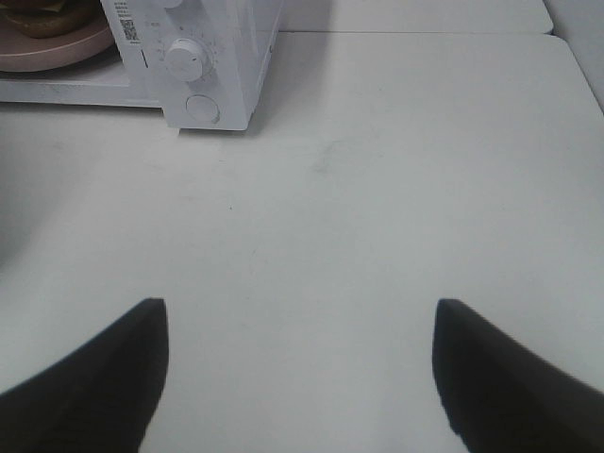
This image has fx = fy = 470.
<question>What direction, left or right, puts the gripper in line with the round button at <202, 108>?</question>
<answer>left</answer>
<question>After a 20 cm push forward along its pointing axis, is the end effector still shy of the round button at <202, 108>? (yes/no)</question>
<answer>yes</answer>
